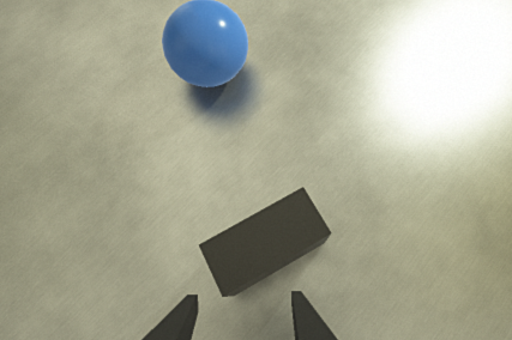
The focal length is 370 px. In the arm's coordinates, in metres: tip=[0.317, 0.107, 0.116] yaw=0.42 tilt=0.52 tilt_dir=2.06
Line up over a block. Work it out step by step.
Block: at (264, 242)
Spot straight below the gripper: (264, 296)
Offset right in the picture ≈ 0.002 m
Offset up in the picture ≈ 0.027 m
Picture right, in the arm's axes = (cos(yaw), sin(yaw)) = (cos(0.42), sin(0.42)) = (0.913, 0.408)
Picture up, in the arm's axes = (-sin(yaw), cos(yaw)) = (-0.408, 0.913)
Move = offset right · picture right + offset up · picture up = 0.002 · (0.913, 0.408) + 0.027 · (-0.408, 0.913) = (-0.009, 0.025) m
Target = tip + move = (0.317, 0.107) + (-0.009, 0.025) = (0.308, 0.132) m
Distance to move = √((-0.009)² + 0.025²) = 0.027 m
Lined up already (within 0.02 m)? 0.027 ≥ 0.02, so no
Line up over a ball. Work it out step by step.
Ball: at (205, 42)
Spot straight below the gripper: (264, 296)
Offset right in the picture ≈ -0.031 m
Offset up in the picture ≈ 0.155 m
Picture right, in the arm's axes = (cos(yaw), sin(yaw)) = (cos(0.42), sin(0.42)) = (0.913, 0.408)
Picture up, in the arm's axes = (-sin(yaw), cos(yaw)) = (-0.408, 0.913)
Move = offset right · picture right + offset up · picture up = -0.031 · (0.913, 0.408) + 0.155 · (-0.408, 0.913) = (-0.092, 0.129) m
Target = tip + move = (0.317, 0.107) + (-0.092, 0.129) = (0.225, 0.236) m
Distance to move = √((-0.092)² + 0.129²) = 0.158 m
Lined up already (within 0.02 m)? 0.158 ≥ 0.02, so no
